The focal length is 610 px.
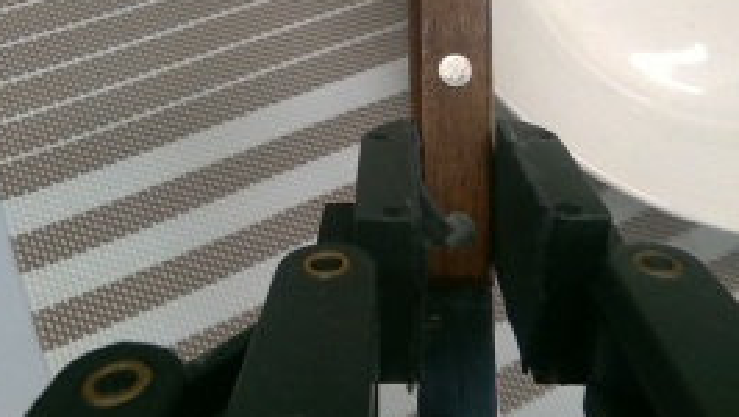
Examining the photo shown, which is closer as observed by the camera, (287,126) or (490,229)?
(490,229)

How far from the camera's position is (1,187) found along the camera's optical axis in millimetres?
183

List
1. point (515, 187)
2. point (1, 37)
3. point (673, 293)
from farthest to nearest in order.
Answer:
point (1, 37), point (515, 187), point (673, 293)

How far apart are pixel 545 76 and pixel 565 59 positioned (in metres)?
0.017

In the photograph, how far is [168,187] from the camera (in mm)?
186

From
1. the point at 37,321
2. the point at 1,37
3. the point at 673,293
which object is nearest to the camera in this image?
the point at 673,293

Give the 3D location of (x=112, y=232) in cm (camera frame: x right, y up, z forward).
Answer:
(-7.5, -0.7, 18.1)

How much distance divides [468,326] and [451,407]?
1.3 cm

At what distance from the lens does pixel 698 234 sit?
19.4 cm

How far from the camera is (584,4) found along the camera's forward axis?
0.676 ft

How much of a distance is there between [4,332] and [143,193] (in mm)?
52

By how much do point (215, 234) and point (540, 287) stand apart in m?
0.125

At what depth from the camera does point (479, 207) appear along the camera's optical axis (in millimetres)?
99

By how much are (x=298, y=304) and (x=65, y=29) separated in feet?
0.577

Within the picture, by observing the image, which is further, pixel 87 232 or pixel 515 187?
pixel 87 232

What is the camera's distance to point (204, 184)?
0.187 metres

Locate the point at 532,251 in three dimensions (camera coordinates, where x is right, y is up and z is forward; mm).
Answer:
(22, -6, 81)

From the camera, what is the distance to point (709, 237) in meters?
0.194

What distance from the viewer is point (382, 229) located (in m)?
0.075

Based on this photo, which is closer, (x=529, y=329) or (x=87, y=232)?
(x=529, y=329)

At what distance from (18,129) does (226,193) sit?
67mm

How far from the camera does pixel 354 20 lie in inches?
8.12

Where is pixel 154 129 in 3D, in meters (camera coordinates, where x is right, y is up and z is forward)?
(-0.067, 0.025, 0.191)
